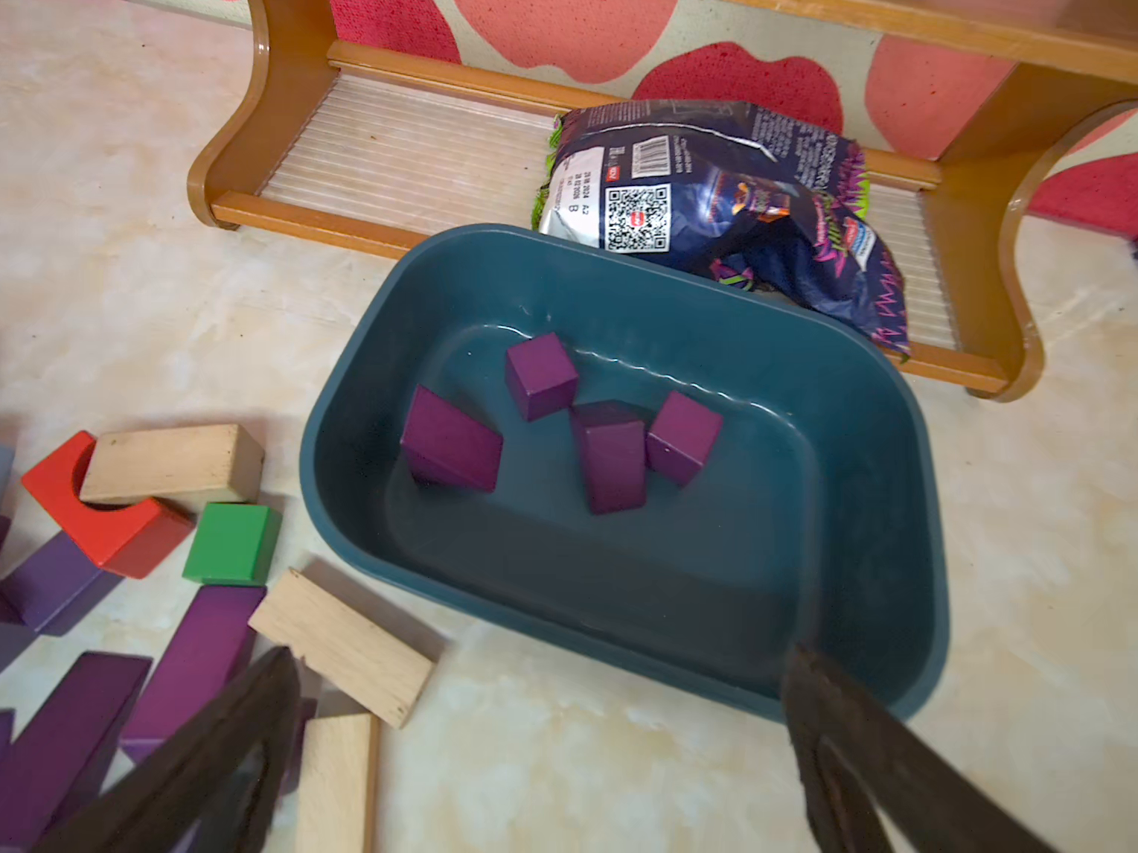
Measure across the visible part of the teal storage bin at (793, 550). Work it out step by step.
Physical size ≈ 24.4 cm
Edges: (337, 364), (943, 566)
Size in pixels = sqrt((943 - 337)^2 + (566 - 364)^2) = 639 px
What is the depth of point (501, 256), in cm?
25.8
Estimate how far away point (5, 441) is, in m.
0.248
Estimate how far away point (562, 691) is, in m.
0.214
